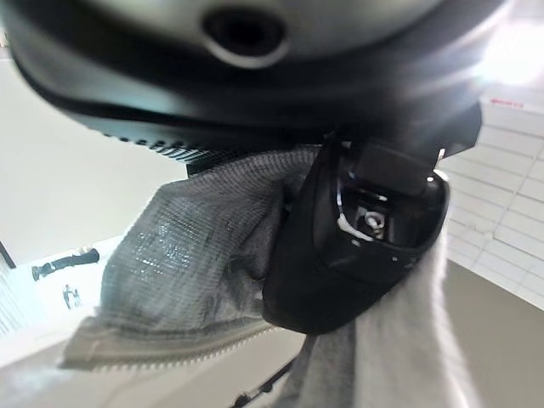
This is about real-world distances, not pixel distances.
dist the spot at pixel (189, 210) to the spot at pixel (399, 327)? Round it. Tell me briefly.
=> About 8 centimetres apart.
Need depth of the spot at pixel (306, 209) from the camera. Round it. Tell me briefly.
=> Maybe 7 centimetres.
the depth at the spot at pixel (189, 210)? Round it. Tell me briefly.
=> The spot at pixel (189, 210) sits about 8 centimetres away.
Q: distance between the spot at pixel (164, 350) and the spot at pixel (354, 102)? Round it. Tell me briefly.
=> The distance is about 10 centimetres.
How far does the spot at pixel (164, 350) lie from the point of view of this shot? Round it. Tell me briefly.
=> I'd say 9 centimetres.
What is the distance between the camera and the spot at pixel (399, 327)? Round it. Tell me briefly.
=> Roughly 8 centimetres.
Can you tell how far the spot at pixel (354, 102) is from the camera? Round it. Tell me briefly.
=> I'd say 6 centimetres.
